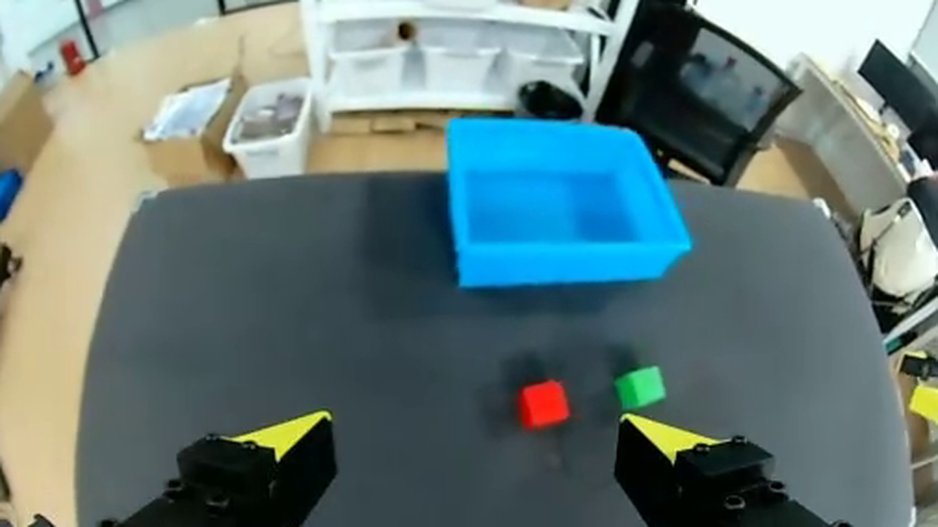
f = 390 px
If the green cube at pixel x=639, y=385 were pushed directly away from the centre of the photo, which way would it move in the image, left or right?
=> right
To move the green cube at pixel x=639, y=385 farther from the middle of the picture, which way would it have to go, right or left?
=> right
